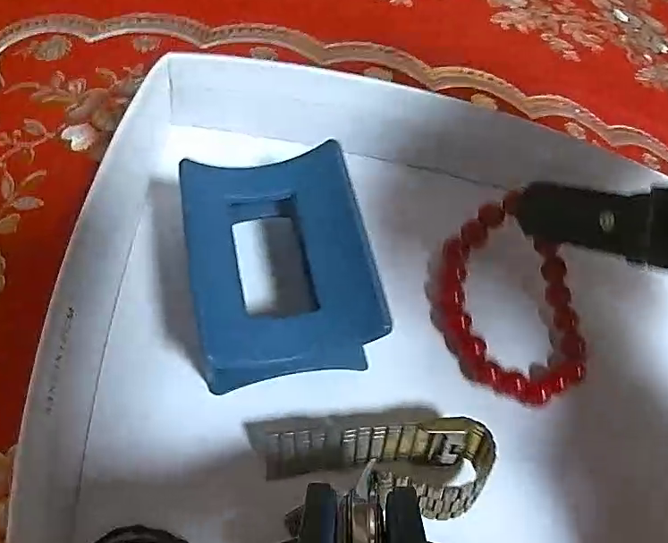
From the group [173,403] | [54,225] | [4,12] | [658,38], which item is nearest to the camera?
[173,403]

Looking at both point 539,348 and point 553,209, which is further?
point 539,348

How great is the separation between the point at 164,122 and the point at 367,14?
0.132 m

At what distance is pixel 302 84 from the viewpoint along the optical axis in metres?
0.179

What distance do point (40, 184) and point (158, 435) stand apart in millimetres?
101

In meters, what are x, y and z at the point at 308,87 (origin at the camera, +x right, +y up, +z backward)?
(-0.009, 0.063, -0.180)

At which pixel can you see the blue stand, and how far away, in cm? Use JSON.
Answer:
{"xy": [275, 264], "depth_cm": 17.4}

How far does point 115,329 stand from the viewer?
15.3 cm

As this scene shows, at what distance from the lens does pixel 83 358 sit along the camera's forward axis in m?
0.135

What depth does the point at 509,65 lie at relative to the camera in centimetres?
26.4

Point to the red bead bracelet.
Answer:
[508,318]

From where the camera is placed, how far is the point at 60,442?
120 millimetres

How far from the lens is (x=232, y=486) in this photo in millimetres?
139

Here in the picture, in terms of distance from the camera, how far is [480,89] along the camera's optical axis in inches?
9.70

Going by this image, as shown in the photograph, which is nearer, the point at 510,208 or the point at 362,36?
the point at 510,208

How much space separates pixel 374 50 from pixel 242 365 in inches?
6.84

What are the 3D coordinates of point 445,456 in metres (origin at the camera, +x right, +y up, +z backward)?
(0.030, -0.049, -0.140)

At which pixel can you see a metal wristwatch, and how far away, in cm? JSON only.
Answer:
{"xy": [365, 452], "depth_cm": 14.5}

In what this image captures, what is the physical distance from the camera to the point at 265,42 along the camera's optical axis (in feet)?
0.758

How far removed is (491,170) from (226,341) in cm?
12.7
